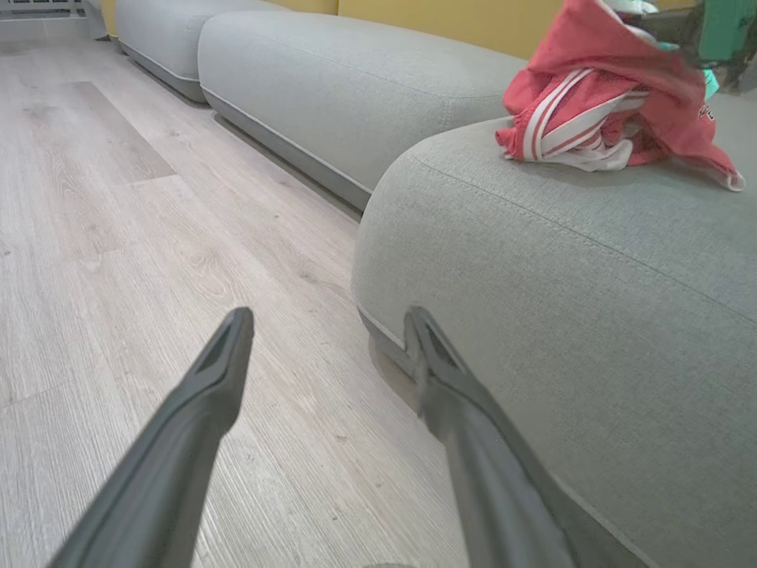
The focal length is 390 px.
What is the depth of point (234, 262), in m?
0.804
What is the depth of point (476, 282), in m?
0.382
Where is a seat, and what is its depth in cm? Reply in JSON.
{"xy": [625, 331], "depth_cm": 29.3}
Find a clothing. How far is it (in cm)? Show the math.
Pixel: (594, 111)
Endpoints: (618, 169), (637, 27)
Size in the image = √((637 - 618)² + (169 - 27)²) = 143 px
Real size ≈ 11.9 cm
Depth = focal length × real size / size in the image = 390 × 11.9 / 143 = 32.5 cm
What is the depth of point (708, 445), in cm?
26.5
